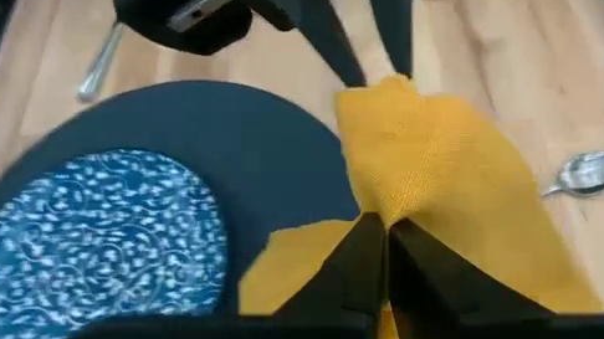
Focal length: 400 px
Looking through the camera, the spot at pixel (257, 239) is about 36.1 cm away.
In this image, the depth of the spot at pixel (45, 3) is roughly 52.1 cm.
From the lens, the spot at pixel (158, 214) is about 37.3 cm away.
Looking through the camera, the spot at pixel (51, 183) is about 38.8 cm away.
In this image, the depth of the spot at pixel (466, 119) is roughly 10.6 cm.
